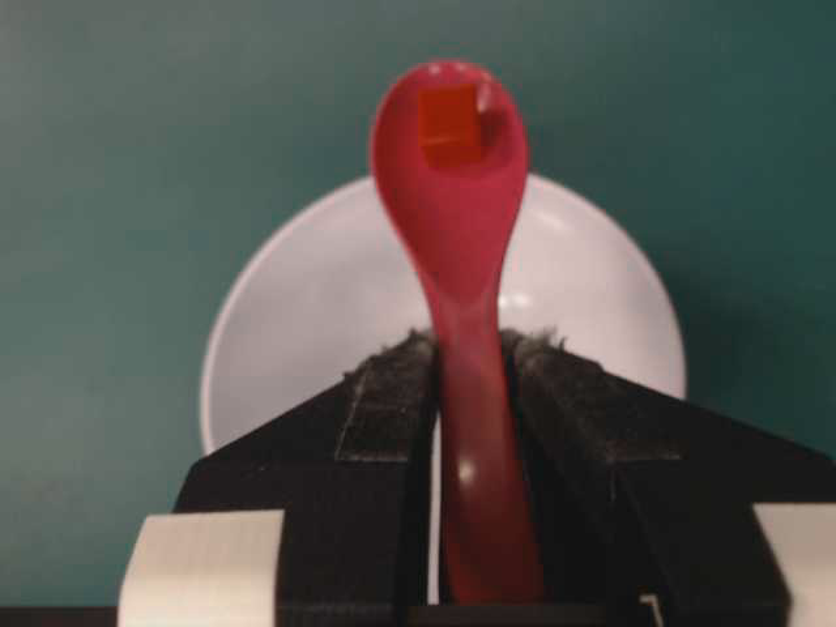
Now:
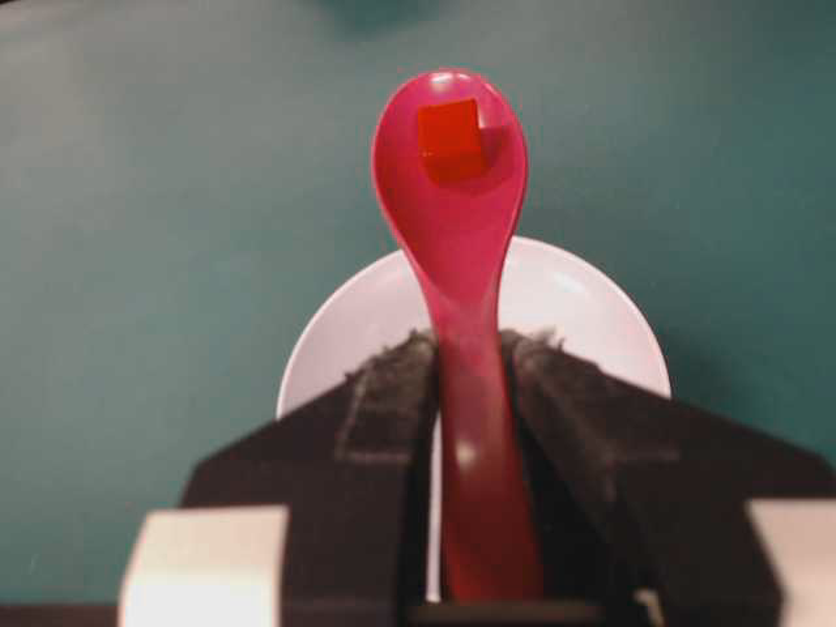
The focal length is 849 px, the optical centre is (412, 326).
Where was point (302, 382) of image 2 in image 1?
[234, 348]
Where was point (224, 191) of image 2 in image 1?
[148, 117]
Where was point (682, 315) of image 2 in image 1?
[682, 254]
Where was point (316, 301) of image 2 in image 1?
[257, 245]
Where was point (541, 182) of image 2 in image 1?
[516, 99]
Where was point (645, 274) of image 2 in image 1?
[639, 207]
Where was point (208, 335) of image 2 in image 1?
[133, 288]
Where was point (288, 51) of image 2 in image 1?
out of view
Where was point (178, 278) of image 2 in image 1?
[97, 222]
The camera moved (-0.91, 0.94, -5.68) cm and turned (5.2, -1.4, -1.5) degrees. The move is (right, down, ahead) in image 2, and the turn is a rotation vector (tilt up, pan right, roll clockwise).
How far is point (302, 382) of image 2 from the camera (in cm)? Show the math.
Match in image 1: (234, 348)
Lens distortion: small
Corrected for the turn = (234, 348) rotated by (-5.2, 1.4, 1.5) degrees = (253, 421)
Parallax in x = 253 - 302 = -49 px
Pixels from centre = 253 - 412 = -159 px
Depth = (focal length * move right - pixels from centre * move ahead) / parallax = (849 * (-0.91) - (-159) * (-5.68)) / (-49) = (-772.59 - 903.12) / (-49) = -1675.71 / (-49) = 34.2 cm
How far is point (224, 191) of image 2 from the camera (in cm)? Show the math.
Match in image 1: (148, 117)
Lens distortion: small
Corrected for the turn = (148, 117) rotated by (-5.2, 1.4, 1.5) degrees = (180, 192)
Parallax in x = 180 - 224 = -44 px
Pixels from centre = 180 - 412 = -232 px
Depth = (focal length * move right - pixels from centre * move ahead) / parallax = (849 * (-0.91) - (-232) * (-5.68)) / (-44) = (-772.59 - 1317.76) / (-44) = -2090.35 / (-44) = 47.5 cm
